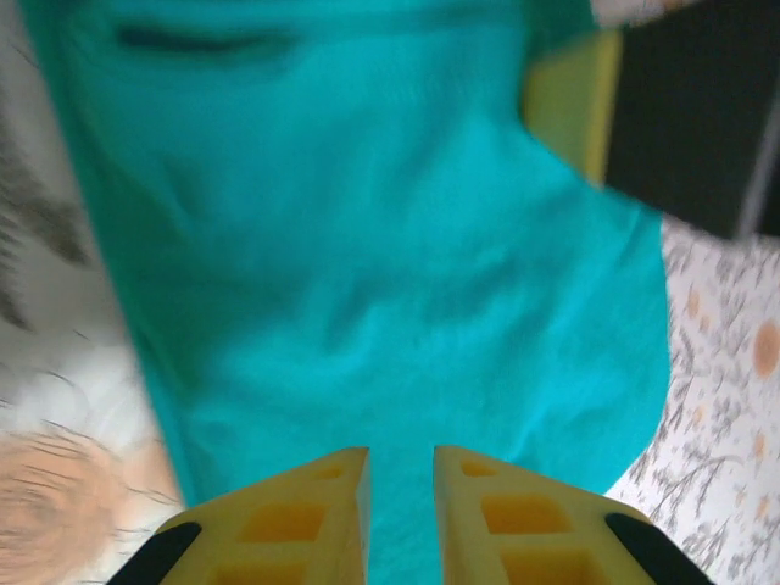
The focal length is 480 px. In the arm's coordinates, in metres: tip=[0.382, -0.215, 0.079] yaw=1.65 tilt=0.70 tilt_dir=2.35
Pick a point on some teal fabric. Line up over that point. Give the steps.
Teal fabric: at (354, 261)
Spot straight below the gripper: (304, 410)
Error right in the picture ≈ 0.016 m
Error up in the picture ≈ 0.043 m
Picture right, in the arm's axes = (cos(yaw), sin(yaw)) = (cos(1.65), sin(1.65)) = (-0.079, 0.997)
Picture up, in the arm's axes = (-sin(yaw), cos(yaw)) = (-0.997, -0.079)
Move = error right × picture right + error up × picture up = 0.016 × (-0.079, 0.997) + 0.043 × (-0.997, -0.079) = (-0.044, 0.013) m
New position = tip + move = (0.382, -0.215) + (-0.044, 0.013) = (0.338, -0.202) m
Length of the move = √((-0.044)² + 0.013²) = 0.046 m
Lined up before the move (within 0.02 m)? 0.046 ≥ 0.02, so no
